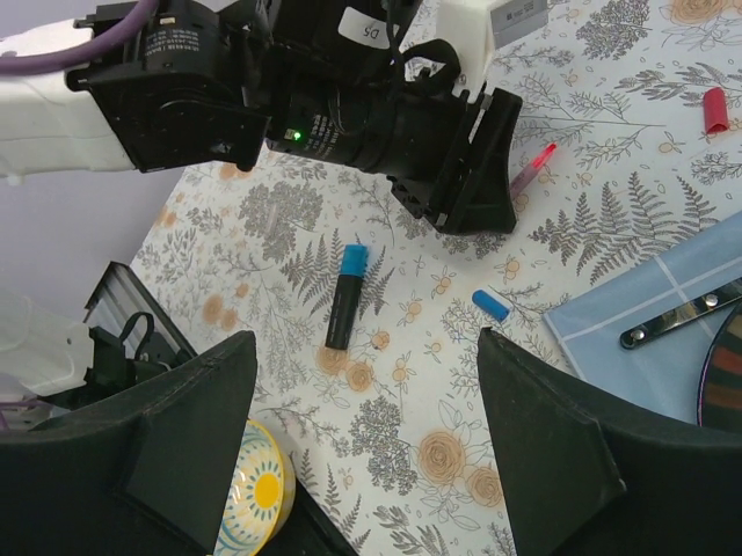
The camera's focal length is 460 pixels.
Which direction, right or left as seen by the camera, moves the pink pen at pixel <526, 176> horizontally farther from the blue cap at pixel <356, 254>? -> right
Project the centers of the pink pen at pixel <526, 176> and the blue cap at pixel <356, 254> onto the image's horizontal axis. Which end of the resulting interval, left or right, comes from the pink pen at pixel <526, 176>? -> right
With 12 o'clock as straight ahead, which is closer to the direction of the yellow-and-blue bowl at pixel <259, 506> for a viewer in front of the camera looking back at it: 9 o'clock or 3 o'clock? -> 3 o'clock
